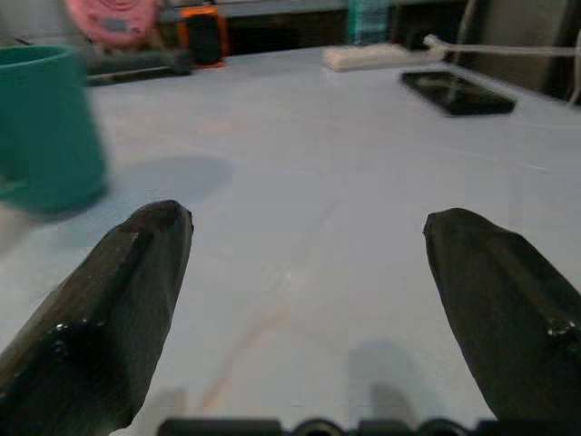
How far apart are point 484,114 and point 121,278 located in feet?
1.370

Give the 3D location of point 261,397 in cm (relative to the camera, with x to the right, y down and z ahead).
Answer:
(-1.0, 7.0, 13.9)

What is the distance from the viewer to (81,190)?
9.51 inches

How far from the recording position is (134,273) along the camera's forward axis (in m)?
0.066

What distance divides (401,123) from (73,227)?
30.3cm

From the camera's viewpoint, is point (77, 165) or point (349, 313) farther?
point (77, 165)

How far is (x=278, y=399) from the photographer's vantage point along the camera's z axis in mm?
138

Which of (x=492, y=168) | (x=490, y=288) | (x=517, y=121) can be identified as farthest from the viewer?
(x=517, y=121)

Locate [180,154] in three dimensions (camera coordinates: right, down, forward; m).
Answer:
(-0.095, -0.052, 0.326)

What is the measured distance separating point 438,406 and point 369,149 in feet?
0.739

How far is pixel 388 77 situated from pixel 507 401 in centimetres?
51.9

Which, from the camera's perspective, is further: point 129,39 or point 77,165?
point 129,39

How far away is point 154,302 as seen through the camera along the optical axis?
75 mm

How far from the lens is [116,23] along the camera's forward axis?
0.578 m

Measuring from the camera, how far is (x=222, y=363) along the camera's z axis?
15.2cm

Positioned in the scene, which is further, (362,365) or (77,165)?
(77,165)

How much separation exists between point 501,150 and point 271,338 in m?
0.266

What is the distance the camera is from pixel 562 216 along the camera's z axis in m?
0.231

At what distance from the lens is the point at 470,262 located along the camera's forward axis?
78mm

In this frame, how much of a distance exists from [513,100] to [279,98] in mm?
261

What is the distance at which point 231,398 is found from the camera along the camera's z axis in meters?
0.139

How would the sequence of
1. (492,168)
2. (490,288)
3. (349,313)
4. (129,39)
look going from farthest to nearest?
(129,39) → (492,168) → (349,313) → (490,288)

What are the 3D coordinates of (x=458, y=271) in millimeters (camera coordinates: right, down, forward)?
(39, 13, 83)
